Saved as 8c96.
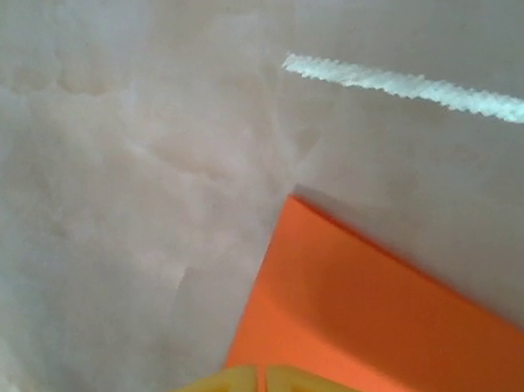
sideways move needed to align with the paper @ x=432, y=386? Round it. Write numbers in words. Three centimetres to the right.
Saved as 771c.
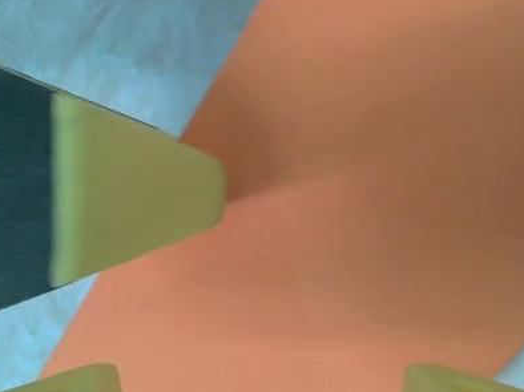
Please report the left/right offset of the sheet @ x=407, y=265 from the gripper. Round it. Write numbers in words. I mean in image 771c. Four centimetres to the right.
